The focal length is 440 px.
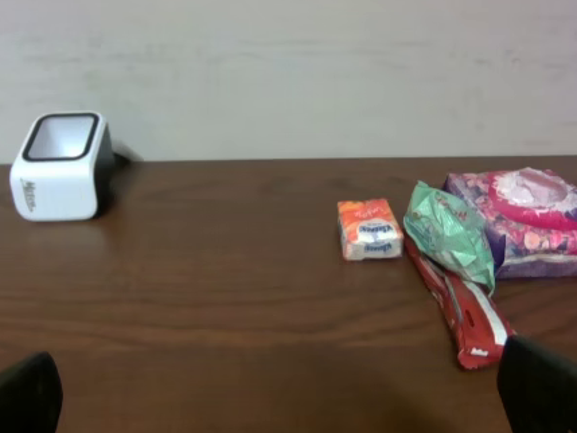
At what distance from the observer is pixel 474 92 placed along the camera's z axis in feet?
1.911

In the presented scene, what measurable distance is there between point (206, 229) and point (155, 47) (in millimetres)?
248

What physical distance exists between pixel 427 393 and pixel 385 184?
312mm

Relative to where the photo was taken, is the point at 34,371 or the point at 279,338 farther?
the point at 279,338

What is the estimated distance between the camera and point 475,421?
272 mm

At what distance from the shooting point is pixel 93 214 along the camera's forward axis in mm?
461

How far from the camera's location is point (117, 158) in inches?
23.89

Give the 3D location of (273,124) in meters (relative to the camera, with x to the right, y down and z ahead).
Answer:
(-0.021, -0.124, 0.593)

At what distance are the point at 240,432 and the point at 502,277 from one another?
26.1cm

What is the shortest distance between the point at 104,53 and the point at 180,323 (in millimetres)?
378

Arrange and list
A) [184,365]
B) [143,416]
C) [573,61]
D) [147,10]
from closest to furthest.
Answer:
[143,416] < [184,365] < [147,10] < [573,61]

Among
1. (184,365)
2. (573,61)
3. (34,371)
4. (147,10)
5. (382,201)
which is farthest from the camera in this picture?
(573,61)

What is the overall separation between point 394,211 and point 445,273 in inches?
5.88

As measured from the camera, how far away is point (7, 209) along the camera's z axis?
49.4 centimetres

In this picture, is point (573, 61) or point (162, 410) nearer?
point (162, 410)

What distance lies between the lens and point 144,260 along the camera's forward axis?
0.412 metres

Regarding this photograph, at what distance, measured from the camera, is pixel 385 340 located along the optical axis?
0.328 metres

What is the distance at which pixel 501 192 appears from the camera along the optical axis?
0.401 metres

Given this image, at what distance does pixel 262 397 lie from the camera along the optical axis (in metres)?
0.284

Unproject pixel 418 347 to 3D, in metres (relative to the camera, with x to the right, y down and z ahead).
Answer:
(0.096, 0.097, 0.324)

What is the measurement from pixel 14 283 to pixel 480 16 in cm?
58.6

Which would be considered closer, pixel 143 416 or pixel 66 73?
pixel 143 416

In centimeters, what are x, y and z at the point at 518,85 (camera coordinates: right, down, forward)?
(29.8, -17.0, 58.0)
